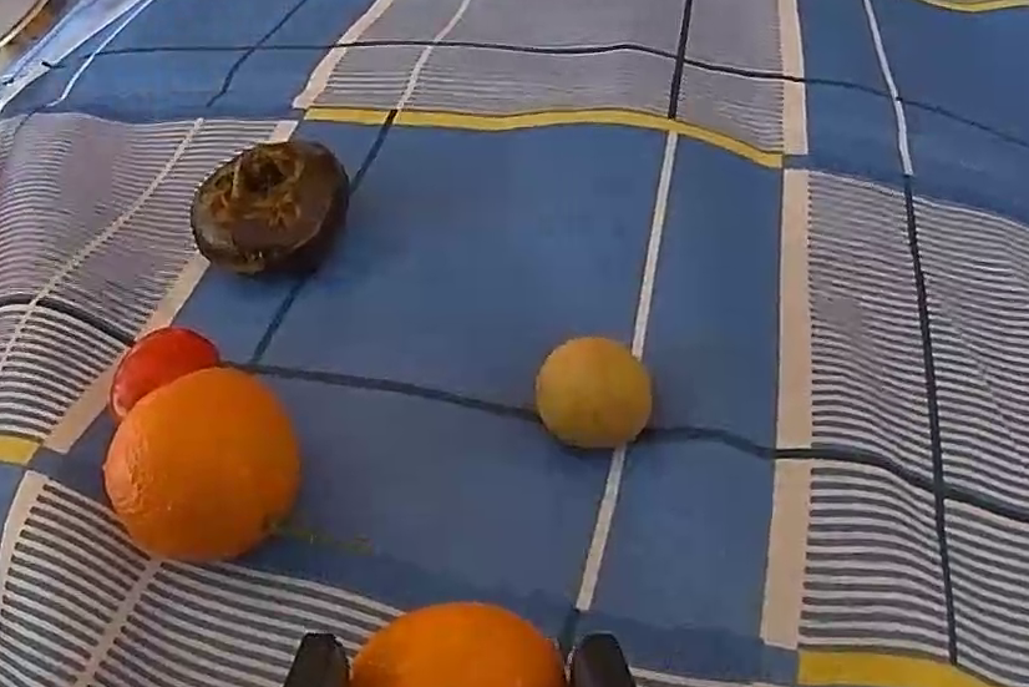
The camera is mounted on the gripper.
If the camera photo were rotated 360 degrees, which side of the dark brown fruit @ x=269, y=208 would the small yellow fruit @ x=594, y=394 appear on: left or right?

Right

Suppose the lens faces south horizontally: is the red tomato @ x=165, y=354 more to the west or east of the image centre?

East

If the image is given a quarter turn counterclockwise, would the dark brown fruit @ x=269, y=208 end up above or below the small yellow fruit @ x=594, y=394?

Below

Which way, right or left, should you tell someone standing behind the camera and facing the same way to turn so the red tomato @ x=165, y=354 is straight ahead?

Left

